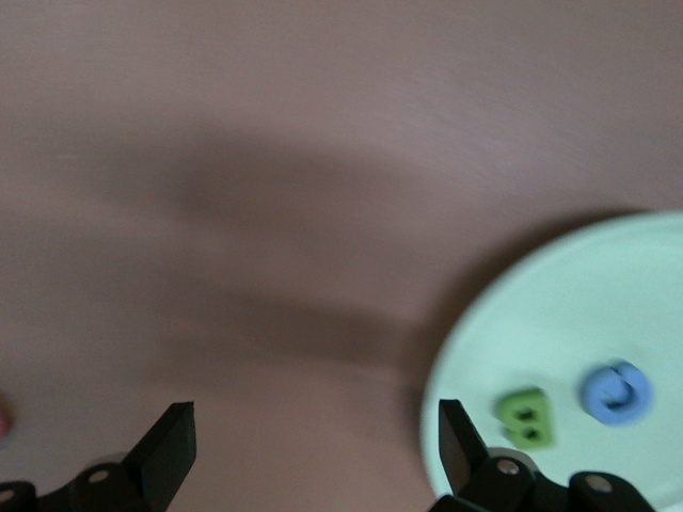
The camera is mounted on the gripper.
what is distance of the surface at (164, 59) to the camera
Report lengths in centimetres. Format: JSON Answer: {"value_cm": 18.0}
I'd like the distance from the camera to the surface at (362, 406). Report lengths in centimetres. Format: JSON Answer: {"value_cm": 21.8}
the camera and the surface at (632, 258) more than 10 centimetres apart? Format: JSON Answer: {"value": true}
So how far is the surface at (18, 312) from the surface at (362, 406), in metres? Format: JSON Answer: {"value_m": 0.186}
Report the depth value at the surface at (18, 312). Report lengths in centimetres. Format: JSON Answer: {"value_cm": 21.3}
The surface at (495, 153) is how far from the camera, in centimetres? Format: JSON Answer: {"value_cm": 18.4}
